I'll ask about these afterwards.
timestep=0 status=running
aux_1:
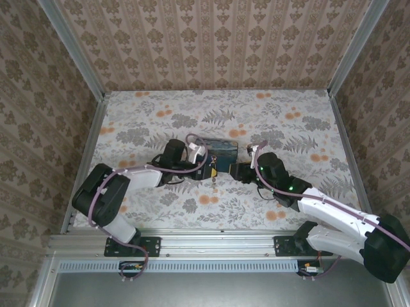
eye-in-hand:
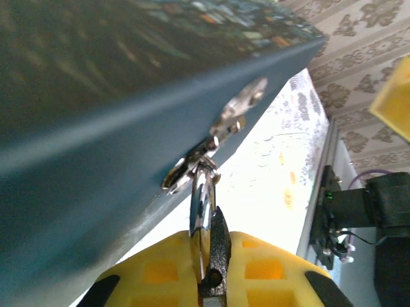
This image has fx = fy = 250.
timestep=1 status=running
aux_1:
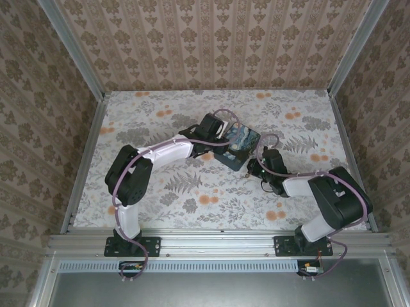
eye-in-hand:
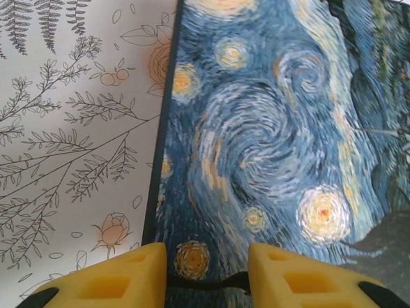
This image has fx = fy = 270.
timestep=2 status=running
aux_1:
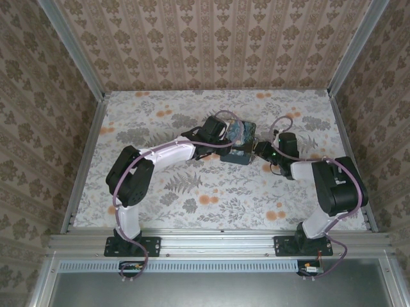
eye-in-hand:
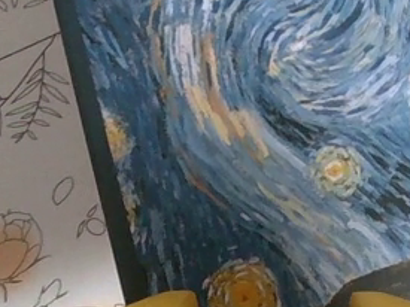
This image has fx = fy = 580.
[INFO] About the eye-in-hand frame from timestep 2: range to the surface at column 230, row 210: 10.1 cm.
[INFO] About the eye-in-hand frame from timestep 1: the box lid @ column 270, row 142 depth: 11.0 cm.
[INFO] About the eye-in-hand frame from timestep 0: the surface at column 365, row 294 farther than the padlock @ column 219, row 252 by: 43.1 cm.
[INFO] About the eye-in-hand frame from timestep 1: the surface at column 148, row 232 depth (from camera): 9.6 cm.
